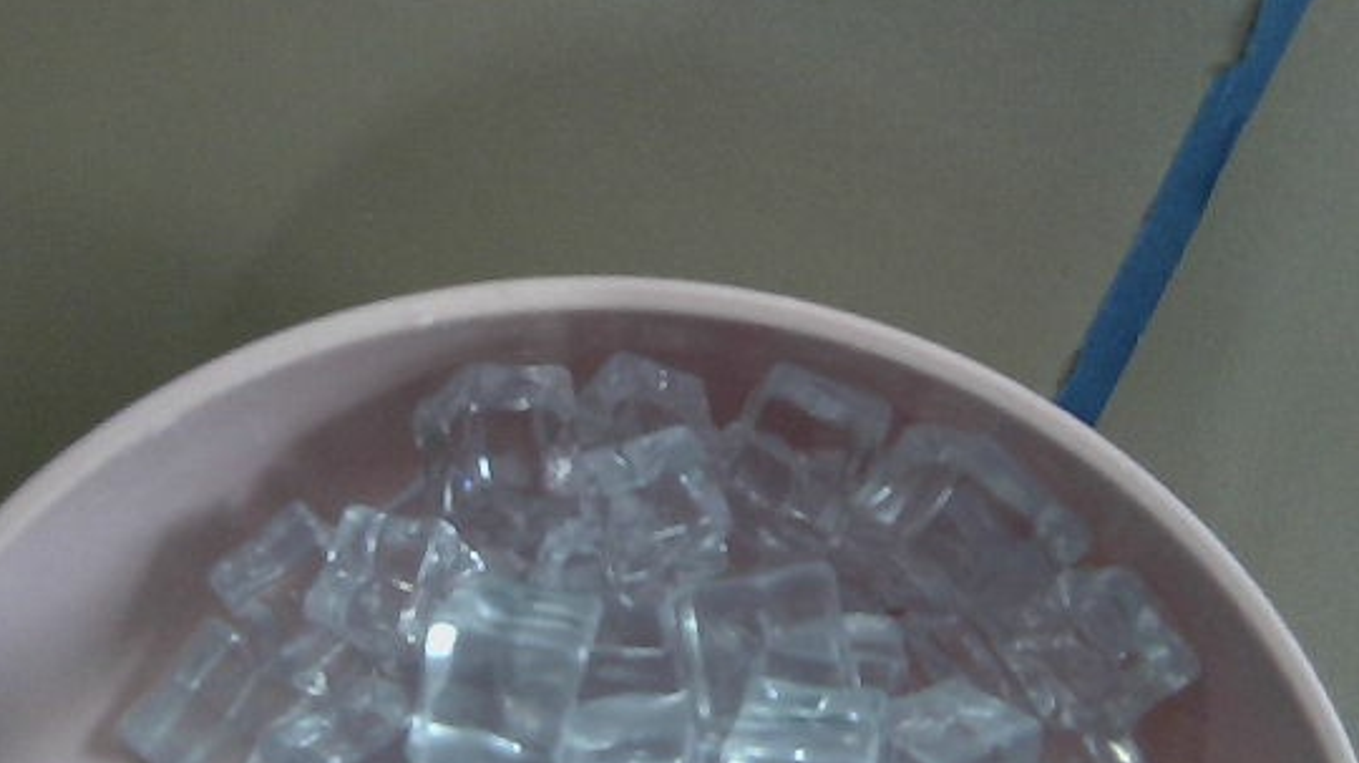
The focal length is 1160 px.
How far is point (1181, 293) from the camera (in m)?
0.233
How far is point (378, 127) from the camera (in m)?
0.225
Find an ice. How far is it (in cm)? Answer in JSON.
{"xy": [509, 640], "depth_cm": 17.1}
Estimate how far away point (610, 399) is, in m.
0.188
